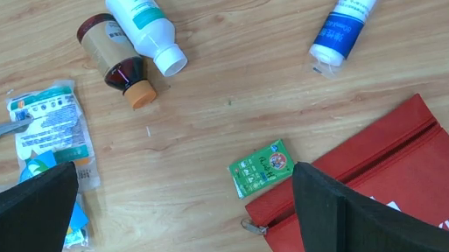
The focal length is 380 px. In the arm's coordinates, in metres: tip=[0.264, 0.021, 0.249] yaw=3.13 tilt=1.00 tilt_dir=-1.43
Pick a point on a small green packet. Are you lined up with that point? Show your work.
Small green packet: at (265, 166)
Going straight down, the gripper lands at: (243, 167)
Gap right in the image ≈ 0.020 m
Gap up in the image ≈ 0.001 m
Image right, in the arm's axes = (cos(yaw), sin(yaw)) = (cos(3.13), sin(3.13)) = (-1.000, 0.012)
Image up, in the arm's axes = (-sin(yaw), cos(yaw)) = (-0.012, -1.000)
Move = gap right · image right + gap up · image up = 0.020 · (-1.000, 0.012) + 0.001 · (-0.012, -1.000) = (-0.020, -0.001) m
New position = tip + move = (0.264, 0.021) + (-0.020, -0.001) = (0.244, 0.020) m
Distance to move = √((-0.020)² + (-0.001)²) = 0.02002 m
Lined up (within 0.02 m)? 0.02002 ≥ 0.02, so no
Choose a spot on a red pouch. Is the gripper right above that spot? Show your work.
Red pouch: at (402, 164)
Going straight down, the gripper lands at: (243, 167)
Gap right in the image ≈ 0.138 m
Gap up in the image ≈ 0.004 m
Image right, in the arm's axes = (cos(yaw), sin(yaw)) = (cos(3.13), sin(3.13)) = (-1.000, 0.012)
Image up, in the arm's axes = (-sin(yaw), cos(yaw)) = (-0.012, -1.000)
Move = gap right · image right + gap up · image up = 0.138 · (-1.000, 0.012) + 0.004 · (-0.012, -1.000) = (-0.138, -0.002) m
New position = tip + move = (0.264, 0.021) + (-0.138, -0.002) = (0.126, 0.019) m
Distance to move = √((-0.138)² + (-0.002)²) = 0.138 m
Lined up (within 0.02 m)? 0.138 ≥ 0.02, so no
